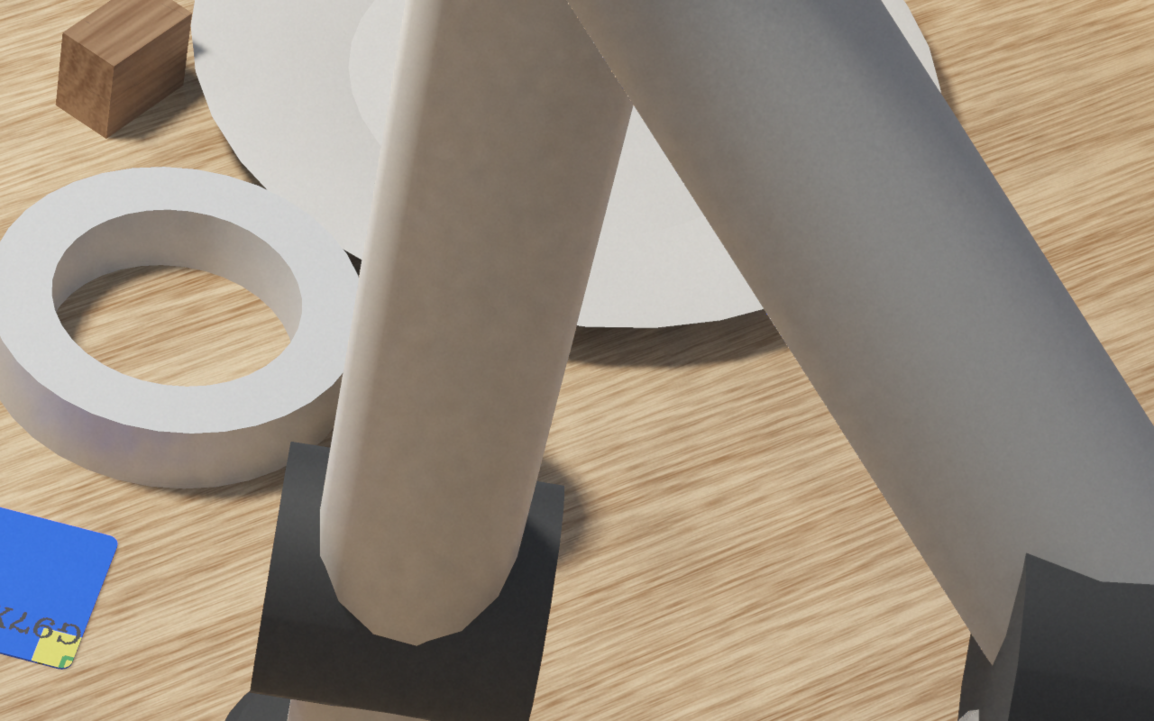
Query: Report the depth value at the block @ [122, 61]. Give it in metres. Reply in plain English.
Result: 1.5 m from the camera.
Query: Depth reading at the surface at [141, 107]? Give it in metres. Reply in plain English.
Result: Around 1.5 m.
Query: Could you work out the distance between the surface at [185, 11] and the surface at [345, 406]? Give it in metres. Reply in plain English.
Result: About 0.4 m apart.
